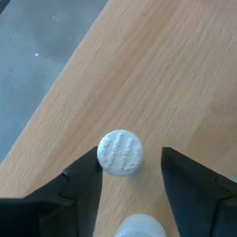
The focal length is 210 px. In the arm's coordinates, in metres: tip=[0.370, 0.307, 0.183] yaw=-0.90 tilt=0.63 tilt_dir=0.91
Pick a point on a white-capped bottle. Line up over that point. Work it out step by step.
White-capped bottle: at (120, 153)
Going straight down, the gripper lands at: (136, 157)
Gap right in the image ≈ -0.003 m
Gap up in the image ≈ -0.001 m
Image right, in the arm's axes = (cos(yaw), sin(yaw)) = (cos(-0.90), sin(-0.90)) = (0.622, -0.783)
Image up, in the arm's axes = (-sin(yaw), cos(yaw)) = (0.783, 0.622)
Move = gap right × image right + gap up × image up = -0.003 × (0.622, -0.783) + (-0.001) × (0.783, 0.622) = (-0.003, 0.002) m
Target = tip + move = (0.370, 0.307) + (-0.003, 0.002) = (0.367, 0.309) m
Distance to move = √((-0.003)² + 0.002²) = 0.004 m
Lined up already (within 0.02 m)? 0.004 < 0.02, so yes
